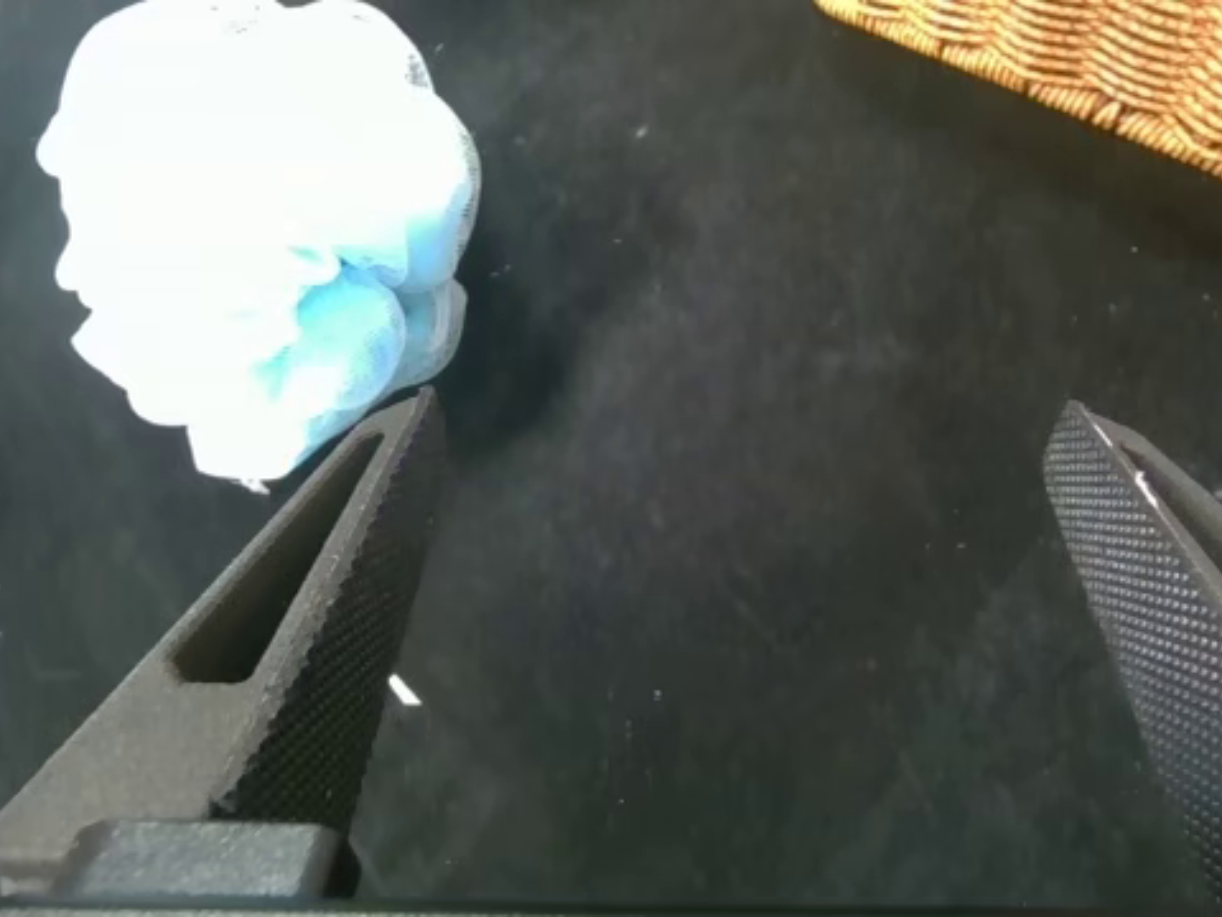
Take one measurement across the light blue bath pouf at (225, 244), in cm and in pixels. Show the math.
Physical span ~ 11.5 cm
Endpoints: (64, 244), (467, 244)
Apparent span = 467 - 64 = 403 px
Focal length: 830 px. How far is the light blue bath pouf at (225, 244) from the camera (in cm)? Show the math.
Depth = focal length * physical span / apparent span = 830 * 11.5 / 403 = 23.7 cm
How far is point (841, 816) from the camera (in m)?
0.214
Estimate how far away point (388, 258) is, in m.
0.240
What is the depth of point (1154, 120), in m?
0.236
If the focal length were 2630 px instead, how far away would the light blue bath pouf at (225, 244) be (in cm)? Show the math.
Depth = focal length * physical span / apparent span = 2630 * 11.5 / 403 = 75.0 cm
